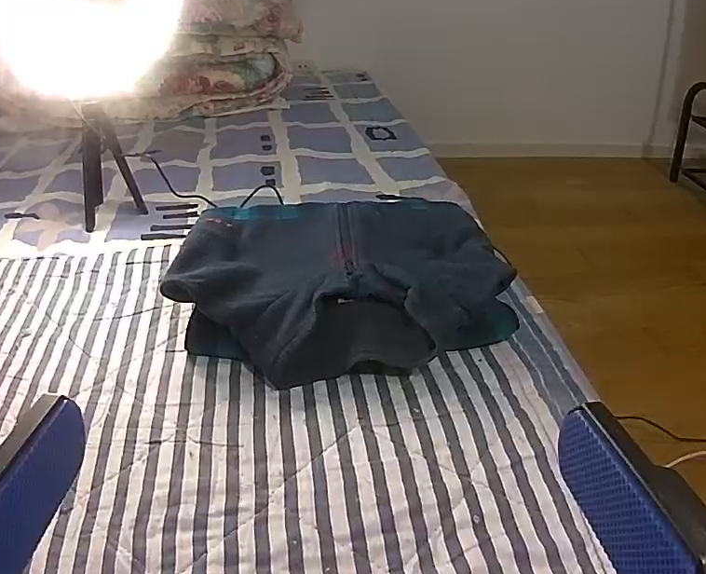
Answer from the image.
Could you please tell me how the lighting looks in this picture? A very bright light at the upper left is overexposed, while the rest of the room is dimmer.
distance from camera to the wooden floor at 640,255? 130.2 centimetres
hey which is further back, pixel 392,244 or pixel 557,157 pixel 557,157
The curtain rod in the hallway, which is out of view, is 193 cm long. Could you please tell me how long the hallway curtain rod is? 193 cm
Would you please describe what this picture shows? A dark zip-up jacket lies on a bed with striped and checked covers, near a bright lamp, with two blue gripper fingers at the lower edges.
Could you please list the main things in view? Jacket, bed, lamp, folded bedding, wooden floor, blue gripper fingers
